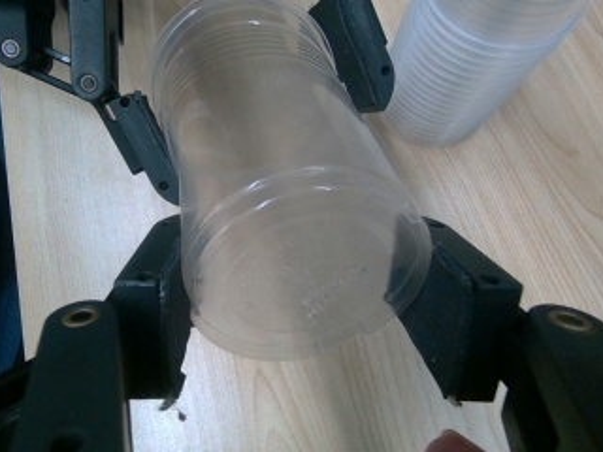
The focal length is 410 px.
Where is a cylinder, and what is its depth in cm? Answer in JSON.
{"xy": [308, 242], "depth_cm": 8.0}
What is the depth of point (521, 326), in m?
0.07
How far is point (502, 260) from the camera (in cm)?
23.7
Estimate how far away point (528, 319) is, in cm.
7.1
